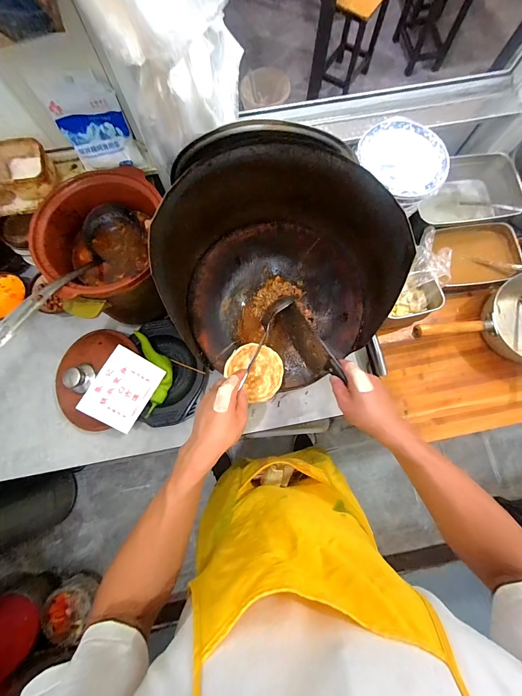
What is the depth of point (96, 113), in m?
0.482
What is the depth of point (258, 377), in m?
0.588
